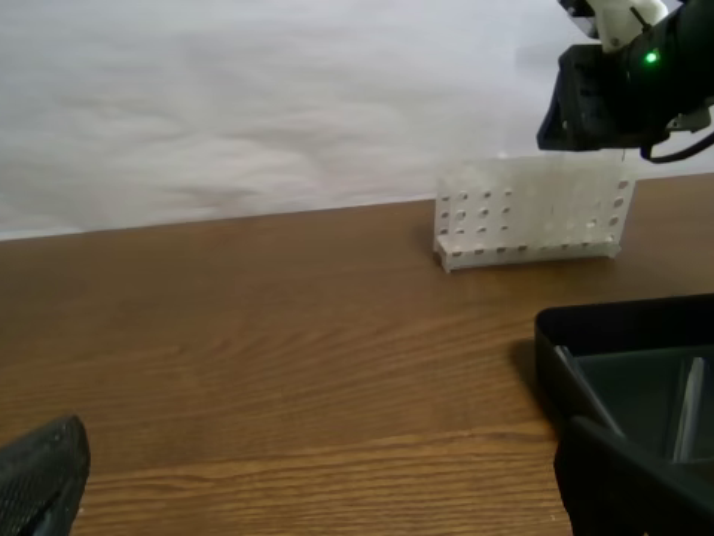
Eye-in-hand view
State whether the black tray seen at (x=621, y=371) appears left or right of the gripper.

Right

Estimate how much forward motion is left before the fingertips draw even with the black tray.

222 millimetres

